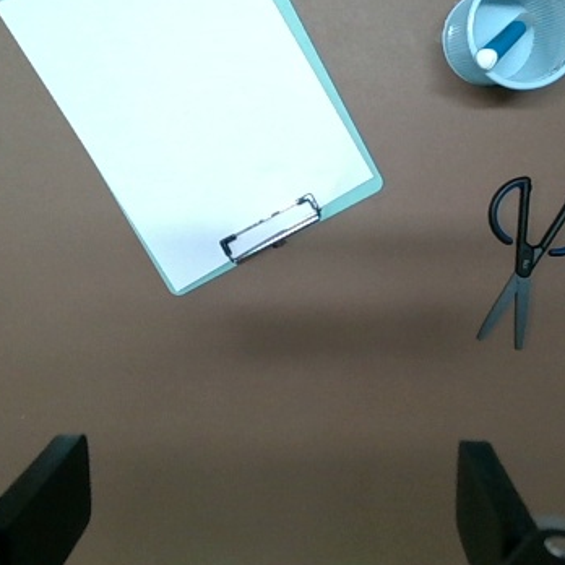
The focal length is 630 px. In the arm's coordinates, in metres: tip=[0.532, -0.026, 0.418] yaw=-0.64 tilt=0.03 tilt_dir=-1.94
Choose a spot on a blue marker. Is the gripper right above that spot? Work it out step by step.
Blue marker: at (508, 36)
Where the gripper would land: (300, 227)
Error right in the picture ≈ 0.177 m
Error up in the picture ≈ 0.161 m
Picture right, in the arm's axes = (cos(yaw), sin(yaw)) = (cos(-0.64), sin(-0.64)) = (0.802, -0.597)
Picture up, in the arm's axes = (-sin(yaw), cos(yaw)) = (0.597, 0.802)
Move = error right × picture right + error up × picture up = 0.177 × (0.802, -0.597) + 0.161 × (0.597, 0.802) = (0.238, 0.023) m
Target = tip + move = (0.532, -0.026) + (0.238, 0.023) = (0.770, -0.003) m
Length of the move = √(0.238² + 0.023²) = 0.239 m
Lined up (within 0.02 m)? 0.239 ≥ 0.02, so no
